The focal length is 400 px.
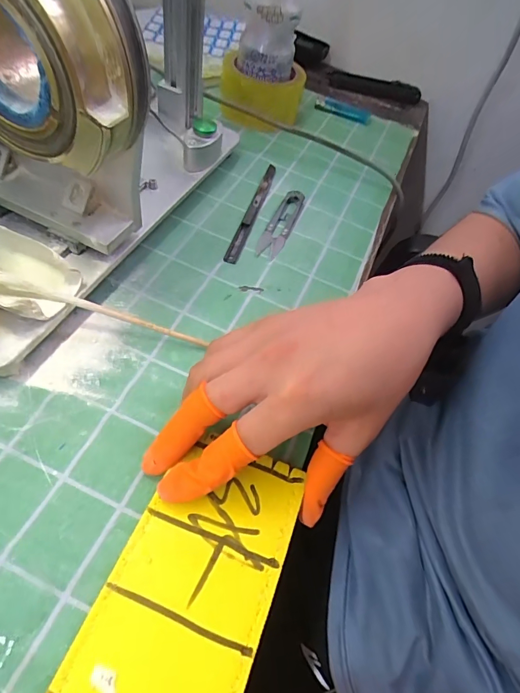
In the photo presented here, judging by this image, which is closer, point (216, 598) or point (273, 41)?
point (216, 598)

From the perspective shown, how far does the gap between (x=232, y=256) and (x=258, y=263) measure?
2.3 cm

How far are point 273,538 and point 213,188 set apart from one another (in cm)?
33.0

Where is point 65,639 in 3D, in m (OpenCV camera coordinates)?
(-0.093, 0.141, 0.194)

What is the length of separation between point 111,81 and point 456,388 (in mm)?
303

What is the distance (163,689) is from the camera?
181 millimetres

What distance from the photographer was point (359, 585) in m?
0.31

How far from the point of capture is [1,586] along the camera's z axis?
20.1 centimetres

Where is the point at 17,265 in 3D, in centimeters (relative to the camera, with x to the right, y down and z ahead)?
(-17.1, -5.7, 28.5)

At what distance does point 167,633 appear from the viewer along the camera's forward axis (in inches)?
7.57

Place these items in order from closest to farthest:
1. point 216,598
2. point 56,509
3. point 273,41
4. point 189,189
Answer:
point 216,598 → point 56,509 → point 189,189 → point 273,41

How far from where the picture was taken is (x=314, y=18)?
45.9 centimetres

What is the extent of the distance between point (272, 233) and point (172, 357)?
16.6cm

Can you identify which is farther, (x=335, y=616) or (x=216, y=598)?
(x=335, y=616)

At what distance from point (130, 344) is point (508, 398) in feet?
0.88

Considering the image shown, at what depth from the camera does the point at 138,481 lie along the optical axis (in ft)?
0.78

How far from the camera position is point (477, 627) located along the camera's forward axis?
0.27 m

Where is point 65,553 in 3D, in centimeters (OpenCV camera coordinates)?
(-10.4, 11.0, 21.4)

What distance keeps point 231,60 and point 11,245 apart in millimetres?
346

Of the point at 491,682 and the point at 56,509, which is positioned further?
the point at 491,682

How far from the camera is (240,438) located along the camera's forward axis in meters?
0.21

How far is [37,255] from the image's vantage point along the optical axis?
11.40 inches

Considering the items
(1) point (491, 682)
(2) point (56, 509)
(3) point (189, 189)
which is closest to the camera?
(2) point (56, 509)
